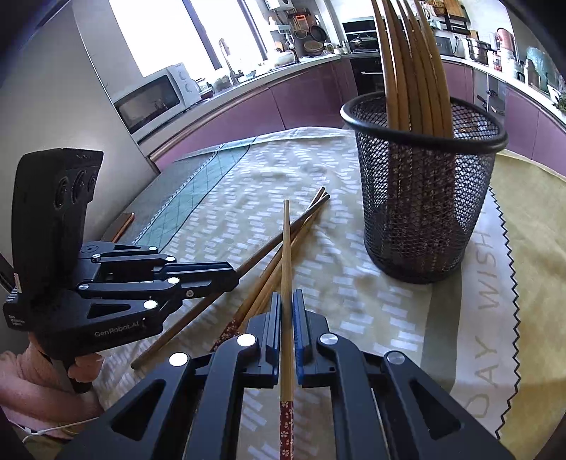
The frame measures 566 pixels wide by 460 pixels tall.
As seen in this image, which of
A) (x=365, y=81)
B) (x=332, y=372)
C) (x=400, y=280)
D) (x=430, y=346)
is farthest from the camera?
(x=365, y=81)

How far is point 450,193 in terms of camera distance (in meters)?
0.070

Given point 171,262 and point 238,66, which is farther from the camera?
point 238,66

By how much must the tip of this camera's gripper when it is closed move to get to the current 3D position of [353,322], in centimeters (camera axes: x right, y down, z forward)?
(4.0, 0.9, -1.1)

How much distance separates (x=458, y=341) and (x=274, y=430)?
115mm

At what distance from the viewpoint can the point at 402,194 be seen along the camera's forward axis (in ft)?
0.278

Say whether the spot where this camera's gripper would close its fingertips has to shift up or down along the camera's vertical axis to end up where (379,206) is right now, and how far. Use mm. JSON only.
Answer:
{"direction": "up", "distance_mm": 57}

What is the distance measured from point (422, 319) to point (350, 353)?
2.62 inches

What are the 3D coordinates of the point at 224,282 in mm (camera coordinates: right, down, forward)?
(-42, 27, 149)

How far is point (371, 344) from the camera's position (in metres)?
0.105

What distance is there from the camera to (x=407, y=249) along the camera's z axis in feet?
0.350

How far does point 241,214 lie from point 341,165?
0.123 metres

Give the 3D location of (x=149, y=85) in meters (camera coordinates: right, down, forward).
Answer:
(-0.547, -0.650, 0.573)

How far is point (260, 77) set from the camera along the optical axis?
84.8 centimetres

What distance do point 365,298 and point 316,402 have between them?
0.069 m

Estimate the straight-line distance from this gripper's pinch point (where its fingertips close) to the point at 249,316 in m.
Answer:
0.028

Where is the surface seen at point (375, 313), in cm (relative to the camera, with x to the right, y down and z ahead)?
(5.4, 4.1, 11.6)

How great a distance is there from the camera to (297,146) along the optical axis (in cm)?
28.3

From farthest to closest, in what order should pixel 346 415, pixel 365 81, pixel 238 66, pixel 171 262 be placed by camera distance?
pixel 365 81, pixel 238 66, pixel 171 262, pixel 346 415

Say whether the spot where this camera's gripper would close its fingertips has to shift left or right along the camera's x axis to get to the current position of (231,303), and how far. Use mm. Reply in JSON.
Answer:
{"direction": "left", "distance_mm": 41}

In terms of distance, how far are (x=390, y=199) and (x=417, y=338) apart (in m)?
0.078

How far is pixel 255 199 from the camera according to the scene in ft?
0.768

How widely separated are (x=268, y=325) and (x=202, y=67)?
1860mm

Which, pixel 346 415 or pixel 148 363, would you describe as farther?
pixel 148 363

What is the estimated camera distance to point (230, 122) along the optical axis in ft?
2.501

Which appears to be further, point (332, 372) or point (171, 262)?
point (171, 262)

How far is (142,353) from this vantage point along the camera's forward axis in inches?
5.55
